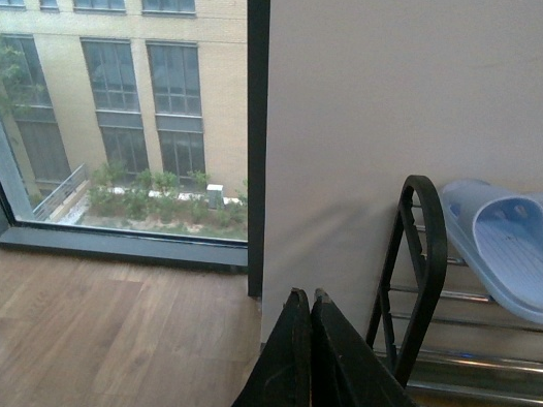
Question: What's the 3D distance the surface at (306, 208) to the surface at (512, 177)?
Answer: 27.5 cm

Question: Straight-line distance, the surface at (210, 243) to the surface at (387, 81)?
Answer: 78.7 cm

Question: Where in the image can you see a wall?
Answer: (405, 74)

